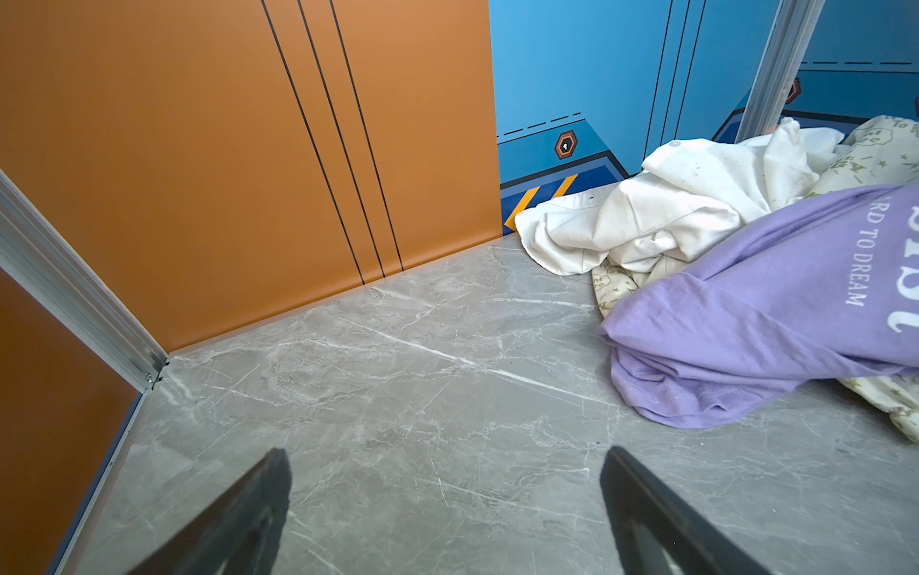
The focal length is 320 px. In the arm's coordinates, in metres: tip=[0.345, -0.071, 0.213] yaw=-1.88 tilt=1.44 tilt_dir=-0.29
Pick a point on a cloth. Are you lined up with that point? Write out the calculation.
Cloth: at (771, 308)
Where the gripper would land, going straight down: below the image
Error right in the image ≈ 0.266 m
Error up in the image ≈ 0.166 m
Image right, in the arm's axes = (cos(yaw), sin(yaw)) = (cos(-1.88), sin(-1.88)) = (-0.304, -0.953)
Image up, in the arm's axes = (-sin(yaw), cos(yaw)) = (0.953, -0.304)
Move = error right × image right + error up × image up = 0.266 × (-0.304, -0.953) + 0.166 × (0.953, -0.304) = (0.077, -0.304) m
Goal = tip + move = (0.345, -0.071) + (0.077, -0.304) = (0.422, -0.375) m
Distance to move = √(0.077² + (-0.304)²) = 0.314 m
Lined up (within 0.02 m)? 0.314 ≥ 0.02, so no
